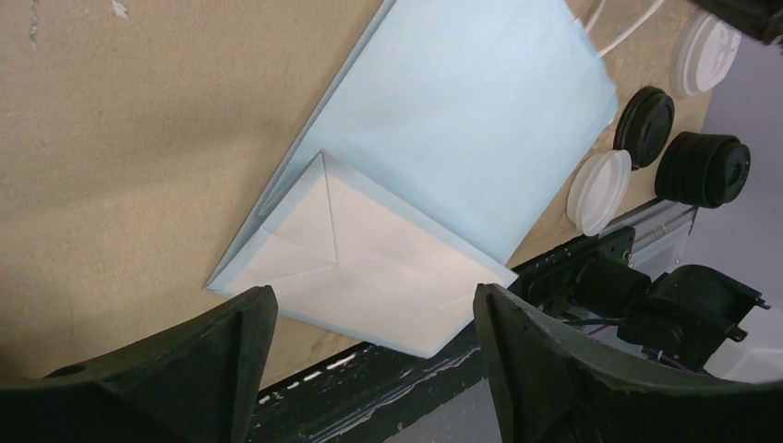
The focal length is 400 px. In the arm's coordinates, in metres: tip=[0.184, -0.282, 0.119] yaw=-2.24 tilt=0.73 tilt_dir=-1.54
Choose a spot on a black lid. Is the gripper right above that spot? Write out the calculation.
Black lid: at (644, 125)
Where the gripper would land: (280, 212)
Offset right in the picture ≈ 0.371 m
Offset up in the picture ≈ 0.026 m
Picture right, in the arm's axes = (cos(yaw), sin(yaw)) = (cos(-2.24), sin(-2.24)) = (-0.620, -0.784)
Picture up, in the arm's axes = (-sin(yaw), cos(yaw)) = (0.784, -0.620)
Move = offset right × picture right + offset up × picture up = 0.371 × (-0.620, -0.784) + 0.026 × (0.784, -0.620) = (-0.210, -0.307) m
Goal = tip + move = (0.184, -0.282) + (-0.210, -0.307) = (-0.026, -0.589) m
Distance to move = √((-0.210)² + (-0.307)²) = 0.372 m
Lined up (within 0.02 m)? 0.372 ≥ 0.02, so no
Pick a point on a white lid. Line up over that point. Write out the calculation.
White lid: at (601, 191)
Where the gripper would land: (280, 212)
Offset right in the picture ≈ 0.315 m
Offset up in the picture ≈ -0.035 m (measured parallel to the ground, though from here the point appears above the landing spot)
Picture right, in the arm's axes = (cos(yaw), sin(yaw)) = (cos(-2.24), sin(-2.24)) = (-0.620, -0.784)
Picture up, in the arm's axes = (-sin(yaw), cos(yaw)) = (0.784, -0.620)
Move = offset right × picture right + offset up × picture up = 0.315 × (-0.620, -0.784) + (-0.035) × (0.784, -0.620) = (-0.223, -0.225) m
Goal = tip + move = (0.184, -0.282) + (-0.223, -0.225) = (-0.039, -0.507) m
Distance to move = √((-0.223)² + (-0.225)²) = 0.317 m
Lined up to begin with (within 0.02 m)? 0.317 ≥ 0.02, so no
